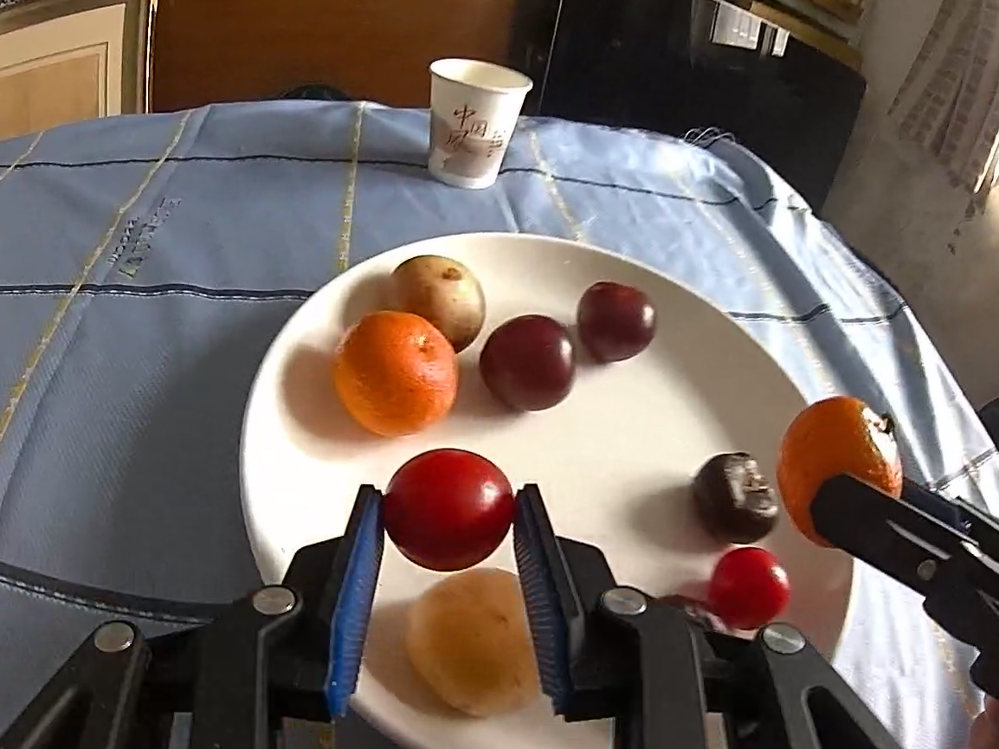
Q: If a robot cleared objects in order of distance from the camera, farthest first, would the paper cup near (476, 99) be cleared before the red tomato near (447, 509)?
A: Yes
Q: Claim one: the red tomato near (447, 509) is longer than the paper cup. Claim two: the red tomato near (447, 509) is shorter than the paper cup. Which one can be accepted, claim two or claim one?
A: Claim two
Q: Someone ordered these by distance from the lens, farthest first: the paper cup, then the red tomato near (447, 509). Is that correct or wrong?
A: Correct
Q: Cropping slivers off the image's upper edge, which object is lost sooner, the red tomato near (447, 509) or the paper cup?
A: The paper cup
Q: A snug case is made for the red tomato near (447, 509) and another for the paper cup. Which case should the gripper reach for to store the red tomato near (447, 509), the bigger box or the smaller box?
A: The smaller box
